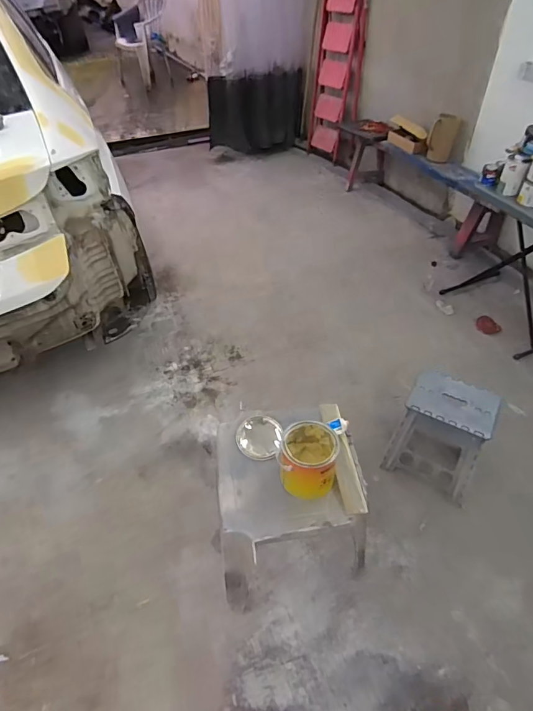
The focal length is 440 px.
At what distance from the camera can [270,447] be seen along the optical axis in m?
1.392

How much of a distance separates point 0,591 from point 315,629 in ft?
3.624

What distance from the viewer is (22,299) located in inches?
56.88

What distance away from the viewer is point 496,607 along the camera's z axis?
4.769 feet

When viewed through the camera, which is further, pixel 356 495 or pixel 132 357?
pixel 132 357

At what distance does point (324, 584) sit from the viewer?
1.504m

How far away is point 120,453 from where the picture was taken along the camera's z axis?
1.915m

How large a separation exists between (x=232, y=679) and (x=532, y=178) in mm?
2333

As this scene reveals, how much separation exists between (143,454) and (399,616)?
1.156m

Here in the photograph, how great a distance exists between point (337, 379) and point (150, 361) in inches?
39.19

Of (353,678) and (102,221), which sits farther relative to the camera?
(102,221)

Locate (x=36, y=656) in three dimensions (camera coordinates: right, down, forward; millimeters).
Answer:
(-738, 968, 1401)

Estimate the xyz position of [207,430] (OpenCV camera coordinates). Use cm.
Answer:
(-26.5, 33.8, 196.5)

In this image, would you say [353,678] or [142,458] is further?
[142,458]

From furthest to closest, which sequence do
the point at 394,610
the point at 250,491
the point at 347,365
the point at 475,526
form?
1. the point at 347,365
2. the point at 475,526
3. the point at 394,610
4. the point at 250,491

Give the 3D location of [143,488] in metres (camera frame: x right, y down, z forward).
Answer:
(-0.500, 0.541, 1.767)

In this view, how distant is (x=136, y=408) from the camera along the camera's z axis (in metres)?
2.082

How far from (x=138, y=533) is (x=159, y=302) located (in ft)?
4.735

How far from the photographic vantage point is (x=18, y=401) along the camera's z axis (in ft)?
6.778

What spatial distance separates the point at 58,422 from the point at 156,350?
0.607 meters

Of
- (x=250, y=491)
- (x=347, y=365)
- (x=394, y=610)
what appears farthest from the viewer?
(x=347, y=365)

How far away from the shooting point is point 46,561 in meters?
1.585

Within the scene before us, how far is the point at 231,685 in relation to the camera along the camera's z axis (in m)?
1.327
